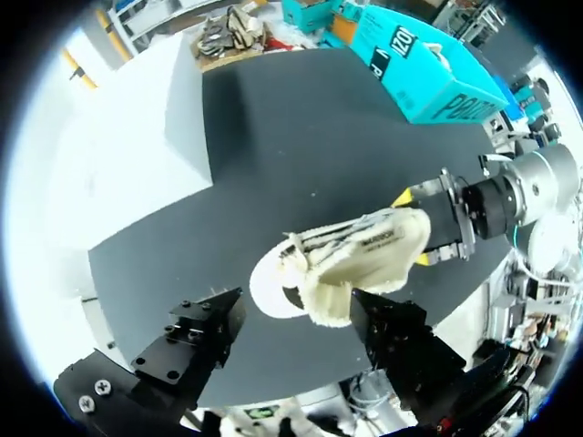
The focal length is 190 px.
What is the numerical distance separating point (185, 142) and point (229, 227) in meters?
0.13

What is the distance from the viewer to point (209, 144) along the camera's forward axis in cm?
27.5

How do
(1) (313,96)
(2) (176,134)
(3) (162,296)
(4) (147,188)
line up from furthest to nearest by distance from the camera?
(1) (313,96), (3) (162,296), (4) (147,188), (2) (176,134)

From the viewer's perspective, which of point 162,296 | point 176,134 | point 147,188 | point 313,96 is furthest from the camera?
point 313,96

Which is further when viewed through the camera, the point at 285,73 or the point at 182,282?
the point at 285,73

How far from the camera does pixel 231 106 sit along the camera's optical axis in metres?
0.28

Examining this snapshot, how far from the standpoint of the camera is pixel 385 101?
0.31m

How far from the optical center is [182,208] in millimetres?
261

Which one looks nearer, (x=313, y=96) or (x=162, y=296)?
(x=162, y=296)

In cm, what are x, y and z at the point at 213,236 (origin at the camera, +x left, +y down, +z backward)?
(12.0, 1.9, -26.1)

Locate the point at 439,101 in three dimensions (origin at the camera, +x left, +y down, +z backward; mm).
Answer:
(-259, -221, -222)

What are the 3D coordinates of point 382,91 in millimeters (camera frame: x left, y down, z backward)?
(-186, -287, -316)

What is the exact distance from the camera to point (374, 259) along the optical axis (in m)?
0.25

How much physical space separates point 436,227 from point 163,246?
0.48 m

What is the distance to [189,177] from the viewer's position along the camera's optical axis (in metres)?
0.22

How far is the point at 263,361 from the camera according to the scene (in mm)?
245

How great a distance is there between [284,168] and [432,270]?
12.38 inches

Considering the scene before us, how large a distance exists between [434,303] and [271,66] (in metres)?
0.58

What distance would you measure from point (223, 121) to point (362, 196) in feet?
0.86

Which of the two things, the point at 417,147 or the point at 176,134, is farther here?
the point at 417,147

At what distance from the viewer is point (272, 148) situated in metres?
0.28

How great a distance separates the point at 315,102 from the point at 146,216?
1.176 ft

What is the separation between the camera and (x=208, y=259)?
25.7 centimetres
